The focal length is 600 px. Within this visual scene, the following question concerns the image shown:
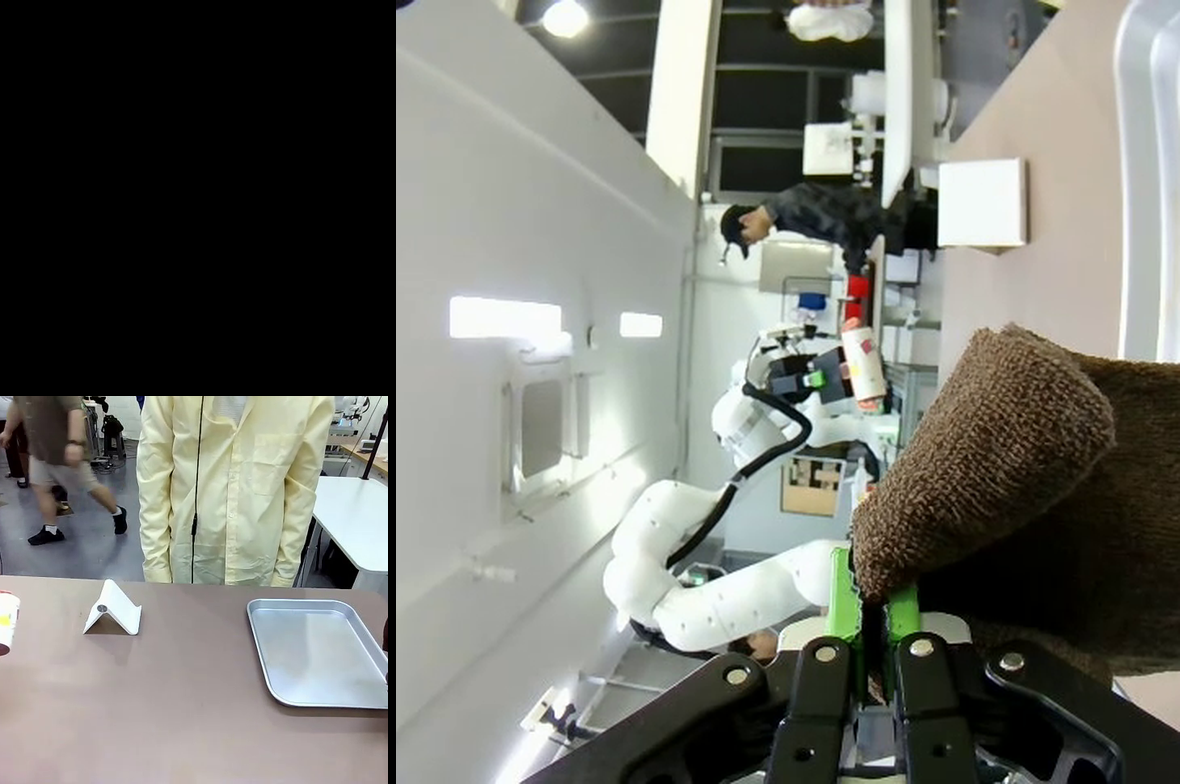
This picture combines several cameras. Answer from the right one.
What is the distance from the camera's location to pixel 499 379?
2705 mm

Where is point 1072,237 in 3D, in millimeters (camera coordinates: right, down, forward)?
(272, -147, 513)

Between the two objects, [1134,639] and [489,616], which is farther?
[489,616]

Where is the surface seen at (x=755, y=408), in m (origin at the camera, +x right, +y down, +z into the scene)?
(-0.060, 0.029, 1.132)

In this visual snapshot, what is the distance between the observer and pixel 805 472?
129.24 inches

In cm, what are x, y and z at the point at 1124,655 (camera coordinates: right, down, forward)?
(8.6, 6.5, 12.4)

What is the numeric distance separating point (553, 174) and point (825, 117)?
3.901m

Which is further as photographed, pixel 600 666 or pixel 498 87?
pixel 600 666

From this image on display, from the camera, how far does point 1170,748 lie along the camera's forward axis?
6.3 cm

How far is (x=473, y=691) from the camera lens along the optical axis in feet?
7.558

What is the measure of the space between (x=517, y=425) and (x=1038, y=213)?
282.7 cm

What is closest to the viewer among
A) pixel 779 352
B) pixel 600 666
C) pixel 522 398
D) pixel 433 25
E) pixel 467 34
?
pixel 779 352

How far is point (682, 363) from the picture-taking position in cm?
610.3

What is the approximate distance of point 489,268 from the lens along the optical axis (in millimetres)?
2548

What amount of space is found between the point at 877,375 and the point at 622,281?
3889 mm

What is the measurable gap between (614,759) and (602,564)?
4390mm

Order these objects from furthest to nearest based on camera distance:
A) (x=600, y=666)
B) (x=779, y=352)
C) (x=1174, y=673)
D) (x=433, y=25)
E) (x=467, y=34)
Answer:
(x=600, y=666) → (x=467, y=34) → (x=433, y=25) → (x=779, y=352) → (x=1174, y=673)

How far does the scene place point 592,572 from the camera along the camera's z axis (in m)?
3.875

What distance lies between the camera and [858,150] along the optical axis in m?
4.971

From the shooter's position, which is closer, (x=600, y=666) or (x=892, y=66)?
(x=892, y=66)

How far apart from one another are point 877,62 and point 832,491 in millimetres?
4911

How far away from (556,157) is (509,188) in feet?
1.904

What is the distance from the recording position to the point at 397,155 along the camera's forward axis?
1773mm
